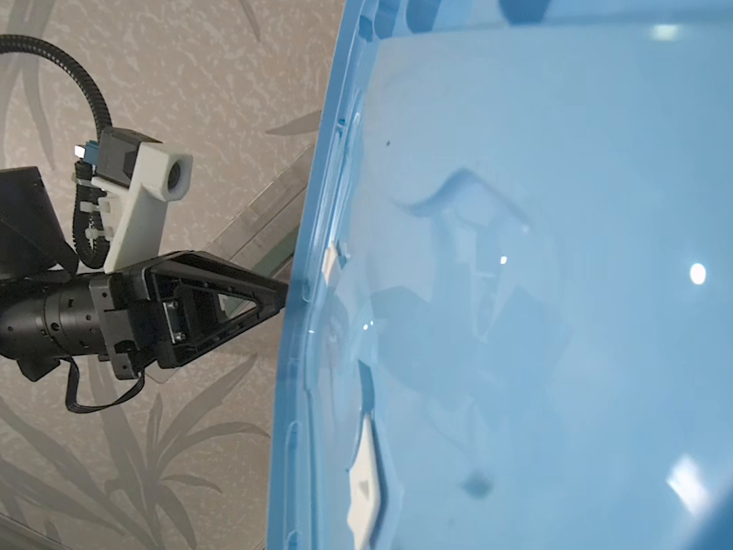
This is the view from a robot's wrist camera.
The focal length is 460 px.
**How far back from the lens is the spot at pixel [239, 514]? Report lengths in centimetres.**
82.3

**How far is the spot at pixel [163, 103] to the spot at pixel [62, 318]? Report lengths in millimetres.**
412

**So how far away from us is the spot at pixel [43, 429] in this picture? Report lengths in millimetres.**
737

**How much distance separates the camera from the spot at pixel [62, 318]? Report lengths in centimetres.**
33.8

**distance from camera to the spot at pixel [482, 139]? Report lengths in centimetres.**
8.1

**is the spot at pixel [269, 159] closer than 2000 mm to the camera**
yes

